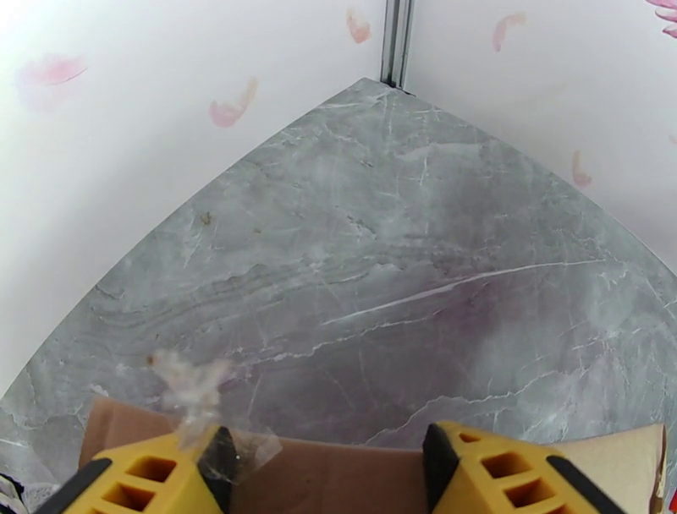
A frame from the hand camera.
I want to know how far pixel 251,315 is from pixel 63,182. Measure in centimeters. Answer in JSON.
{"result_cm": 20.3}
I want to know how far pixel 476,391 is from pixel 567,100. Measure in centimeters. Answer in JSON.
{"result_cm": 41.9}
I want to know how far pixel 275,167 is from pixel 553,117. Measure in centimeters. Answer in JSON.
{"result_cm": 40.4}
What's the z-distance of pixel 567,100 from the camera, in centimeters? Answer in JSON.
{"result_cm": 37.4}
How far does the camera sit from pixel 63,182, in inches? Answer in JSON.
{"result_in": 8.8}
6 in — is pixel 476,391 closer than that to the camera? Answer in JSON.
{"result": false}
